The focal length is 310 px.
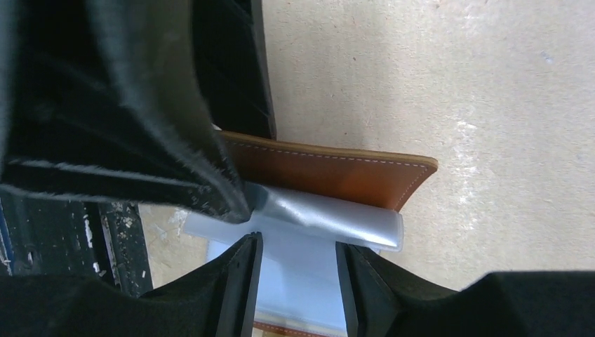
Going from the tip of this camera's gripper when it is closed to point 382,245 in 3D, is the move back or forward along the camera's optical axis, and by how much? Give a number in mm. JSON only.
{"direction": "back", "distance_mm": 28}

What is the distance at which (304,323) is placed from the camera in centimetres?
18.5

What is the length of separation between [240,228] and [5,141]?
105 millimetres

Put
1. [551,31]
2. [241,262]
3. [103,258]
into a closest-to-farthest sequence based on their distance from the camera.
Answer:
1. [241,262]
2. [551,31]
3. [103,258]

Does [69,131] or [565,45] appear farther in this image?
[565,45]

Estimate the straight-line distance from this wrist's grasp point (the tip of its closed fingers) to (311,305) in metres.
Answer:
0.058

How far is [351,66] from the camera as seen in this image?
0.537 ft

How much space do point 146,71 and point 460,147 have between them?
163 mm

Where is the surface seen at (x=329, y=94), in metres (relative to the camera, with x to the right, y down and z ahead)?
(0.014, -0.043, 0.168)

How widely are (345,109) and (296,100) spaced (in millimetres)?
28

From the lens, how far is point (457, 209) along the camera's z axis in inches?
6.73

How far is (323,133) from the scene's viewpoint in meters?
0.172

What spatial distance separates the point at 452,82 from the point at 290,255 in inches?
4.95

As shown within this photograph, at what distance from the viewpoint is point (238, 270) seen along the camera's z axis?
0.089 meters

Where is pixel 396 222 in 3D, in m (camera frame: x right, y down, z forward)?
(0.038, 0.021, 0.124)

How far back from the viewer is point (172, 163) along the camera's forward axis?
8.9 cm

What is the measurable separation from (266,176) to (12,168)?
0.252ft

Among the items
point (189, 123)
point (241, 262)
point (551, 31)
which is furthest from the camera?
point (551, 31)

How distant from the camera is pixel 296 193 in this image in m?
0.126

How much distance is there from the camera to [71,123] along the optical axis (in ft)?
0.232

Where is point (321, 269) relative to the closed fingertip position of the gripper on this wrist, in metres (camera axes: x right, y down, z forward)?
(0.012, 0.027, 0.018)

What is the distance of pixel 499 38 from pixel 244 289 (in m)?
0.168

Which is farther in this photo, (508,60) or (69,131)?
(508,60)

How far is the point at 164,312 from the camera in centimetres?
4.5

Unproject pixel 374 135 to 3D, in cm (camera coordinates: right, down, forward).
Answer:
(3.9, -2.1, 16.9)

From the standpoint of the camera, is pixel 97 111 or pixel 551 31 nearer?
pixel 97 111

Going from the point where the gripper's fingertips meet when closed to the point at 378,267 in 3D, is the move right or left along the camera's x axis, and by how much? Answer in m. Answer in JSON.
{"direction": "right", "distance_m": 0.024}
